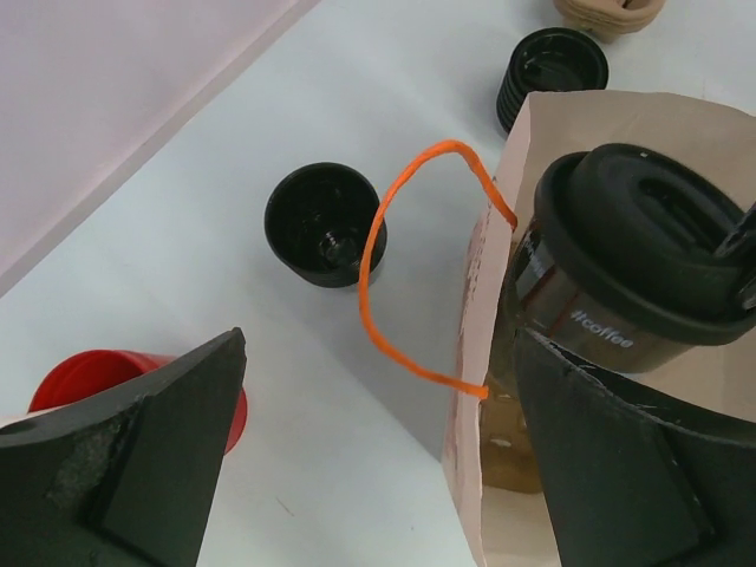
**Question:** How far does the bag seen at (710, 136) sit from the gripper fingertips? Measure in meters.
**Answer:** Close to 0.200 m.

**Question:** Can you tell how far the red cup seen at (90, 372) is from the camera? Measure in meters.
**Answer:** The red cup seen at (90, 372) sits about 0.362 m away.

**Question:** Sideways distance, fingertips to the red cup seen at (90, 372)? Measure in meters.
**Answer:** Maybe 0.229 m left.

